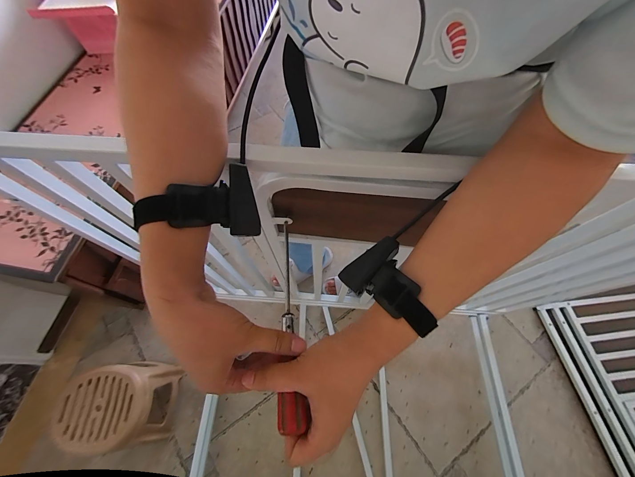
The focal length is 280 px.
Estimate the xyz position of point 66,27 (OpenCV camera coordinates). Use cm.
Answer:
(-84.7, -71.1, 92.6)

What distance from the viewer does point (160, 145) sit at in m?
0.223

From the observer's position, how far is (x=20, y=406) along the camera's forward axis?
2.995ft

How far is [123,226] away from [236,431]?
2.738 feet

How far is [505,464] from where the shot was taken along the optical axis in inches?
33.26

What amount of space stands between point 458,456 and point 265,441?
64.9 cm

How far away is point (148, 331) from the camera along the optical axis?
1.090 m

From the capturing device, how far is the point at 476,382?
1011 millimetres

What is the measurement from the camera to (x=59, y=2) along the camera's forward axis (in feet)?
2.787

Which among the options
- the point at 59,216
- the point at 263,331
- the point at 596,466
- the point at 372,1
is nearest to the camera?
the point at 372,1

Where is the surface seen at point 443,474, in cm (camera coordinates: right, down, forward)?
(40.6, 76.5, 89.0)

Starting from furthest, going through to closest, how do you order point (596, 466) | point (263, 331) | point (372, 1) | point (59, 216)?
point (596, 466) > point (59, 216) > point (263, 331) > point (372, 1)

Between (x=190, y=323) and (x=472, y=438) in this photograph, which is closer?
(x=190, y=323)

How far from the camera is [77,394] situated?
793 millimetres

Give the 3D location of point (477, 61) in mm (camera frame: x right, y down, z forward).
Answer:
(107, -118, 183)

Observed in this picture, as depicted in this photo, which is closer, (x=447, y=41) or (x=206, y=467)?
(x=447, y=41)

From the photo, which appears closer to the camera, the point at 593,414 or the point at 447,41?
the point at 447,41

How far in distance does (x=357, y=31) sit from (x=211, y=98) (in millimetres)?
136

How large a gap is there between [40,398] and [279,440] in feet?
2.689

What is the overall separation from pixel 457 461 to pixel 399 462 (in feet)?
0.618

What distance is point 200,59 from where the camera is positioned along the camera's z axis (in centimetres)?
24.0

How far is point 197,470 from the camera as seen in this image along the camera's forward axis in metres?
0.822

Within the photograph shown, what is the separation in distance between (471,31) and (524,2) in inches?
1.19
